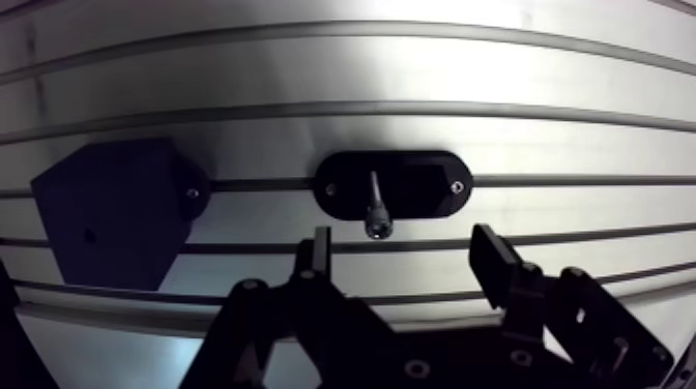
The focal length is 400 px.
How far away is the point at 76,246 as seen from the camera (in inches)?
8.03

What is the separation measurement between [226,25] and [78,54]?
11.5cm

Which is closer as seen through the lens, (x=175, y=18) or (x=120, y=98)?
(x=175, y=18)

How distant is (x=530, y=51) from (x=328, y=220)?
17.9 centimetres

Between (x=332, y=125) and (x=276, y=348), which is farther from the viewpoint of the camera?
(x=276, y=348)

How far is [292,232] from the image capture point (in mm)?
278

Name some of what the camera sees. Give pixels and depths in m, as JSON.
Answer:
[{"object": "dark angular block", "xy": [109, 212], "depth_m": 0.195}, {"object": "slotted aluminium table", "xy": [414, 92], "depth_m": 0.236}, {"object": "black oval holder", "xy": [414, 186], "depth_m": 0.249}]

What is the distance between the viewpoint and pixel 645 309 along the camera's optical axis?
0.302m

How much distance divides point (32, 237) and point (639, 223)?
54.6 cm

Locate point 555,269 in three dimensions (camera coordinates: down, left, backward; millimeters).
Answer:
(59, -186, -291)

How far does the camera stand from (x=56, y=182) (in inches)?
7.45

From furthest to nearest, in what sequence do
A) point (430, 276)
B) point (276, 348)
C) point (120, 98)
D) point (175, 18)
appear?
1. point (276, 348)
2. point (430, 276)
3. point (120, 98)
4. point (175, 18)

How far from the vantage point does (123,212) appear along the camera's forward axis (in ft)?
0.639

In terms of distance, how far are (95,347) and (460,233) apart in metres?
0.350

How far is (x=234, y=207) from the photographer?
0.271 meters

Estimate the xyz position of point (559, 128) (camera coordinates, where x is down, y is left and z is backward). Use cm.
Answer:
(-4.9, -15.9, -24.3)

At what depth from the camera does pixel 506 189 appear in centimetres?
26.3

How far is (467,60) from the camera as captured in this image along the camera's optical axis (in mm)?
227
